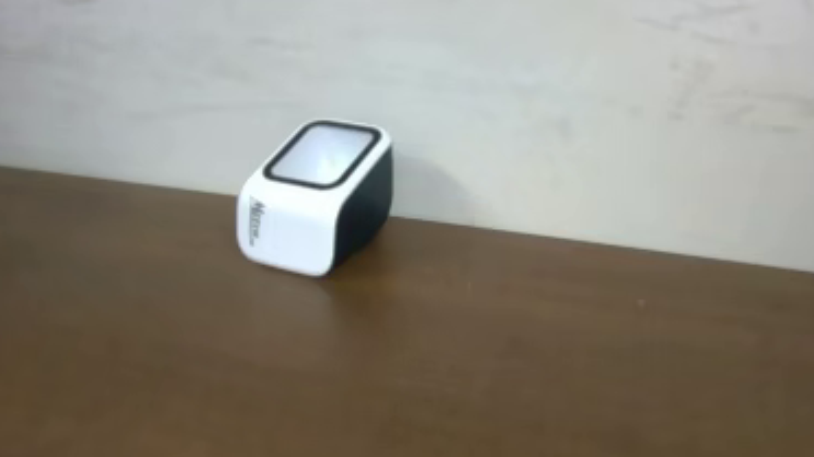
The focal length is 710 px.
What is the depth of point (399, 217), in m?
0.66
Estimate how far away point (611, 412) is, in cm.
41.4
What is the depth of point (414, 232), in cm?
63.1
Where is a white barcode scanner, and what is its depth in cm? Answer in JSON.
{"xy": [318, 195], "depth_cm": 52.9}
